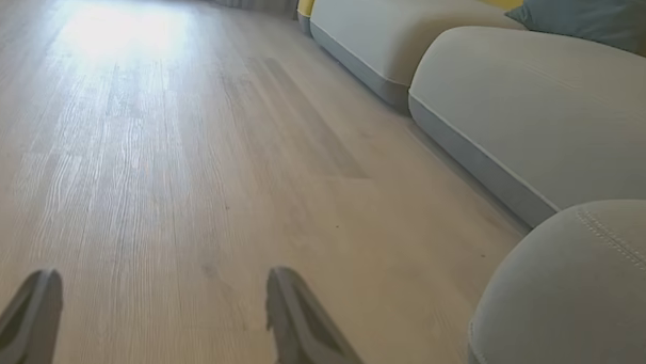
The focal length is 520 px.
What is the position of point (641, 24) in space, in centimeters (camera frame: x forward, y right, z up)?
(175.0, 87.0, 43.9)

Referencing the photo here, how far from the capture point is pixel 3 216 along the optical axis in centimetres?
90.0

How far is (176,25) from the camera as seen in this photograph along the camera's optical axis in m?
2.646

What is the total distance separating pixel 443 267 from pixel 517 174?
0.345 metres

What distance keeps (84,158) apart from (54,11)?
1.707 m

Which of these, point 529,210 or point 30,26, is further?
point 30,26

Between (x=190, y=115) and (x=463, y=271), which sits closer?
(x=463, y=271)

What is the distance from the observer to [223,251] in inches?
38.55

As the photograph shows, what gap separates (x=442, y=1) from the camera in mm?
2110

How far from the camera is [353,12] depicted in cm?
231.9

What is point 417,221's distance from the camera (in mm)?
1296

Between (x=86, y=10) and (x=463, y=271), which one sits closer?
(x=463, y=271)

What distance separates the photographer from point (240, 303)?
33.89 inches

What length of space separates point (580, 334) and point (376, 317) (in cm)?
37.7

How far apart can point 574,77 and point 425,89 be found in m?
0.505

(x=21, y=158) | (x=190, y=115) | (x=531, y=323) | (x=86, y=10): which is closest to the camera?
(x=531, y=323)

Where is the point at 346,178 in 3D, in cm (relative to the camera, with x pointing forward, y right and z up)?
(140.9, 5.5, 0.7)

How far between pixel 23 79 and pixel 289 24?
188.2cm

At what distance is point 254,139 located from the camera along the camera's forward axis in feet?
4.971

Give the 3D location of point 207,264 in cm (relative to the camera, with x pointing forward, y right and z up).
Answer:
(92.9, -20.6, -14.9)

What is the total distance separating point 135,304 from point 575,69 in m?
1.114

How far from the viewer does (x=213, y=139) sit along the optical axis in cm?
144.0

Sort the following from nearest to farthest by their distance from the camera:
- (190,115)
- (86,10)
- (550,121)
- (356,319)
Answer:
(356,319) < (550,121) < (190,115) < (86,10)
